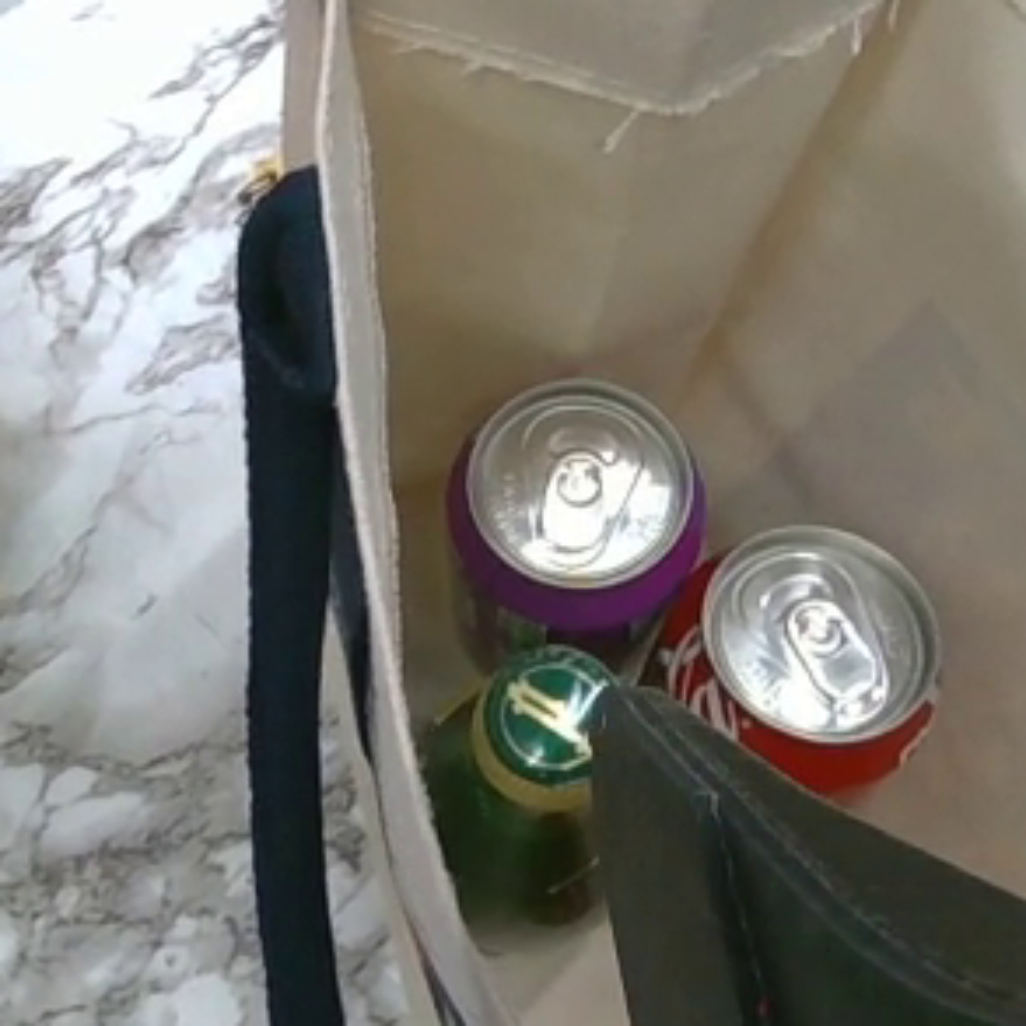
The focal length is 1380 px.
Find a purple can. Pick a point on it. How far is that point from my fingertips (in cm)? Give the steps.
Where the fingertips would meet: pixel (268, 722), depth ≈ 14.9 cm
Purple can: pixel (576, 495), depth ≈ 33.1 cm
Forward = object depth - fingertip depth = 33.1 - 14.9 = 18.2 cm
Right of the fingertips ≈ 6.5 cm
Down from the fingertips ≈ -3.2 cm
Total distance = sqrt(forward^2 + right^2 + down^2) = sqrt(18.2^2 + 6.5^2 + (-3.2)^2) = 19.6 cm
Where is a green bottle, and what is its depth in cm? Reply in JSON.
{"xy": [505, 758], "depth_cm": 24.2}
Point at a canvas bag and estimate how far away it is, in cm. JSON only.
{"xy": [856, 201], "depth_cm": 30.5}
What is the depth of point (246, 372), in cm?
21.1
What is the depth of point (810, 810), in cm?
10.6
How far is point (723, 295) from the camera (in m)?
0.359
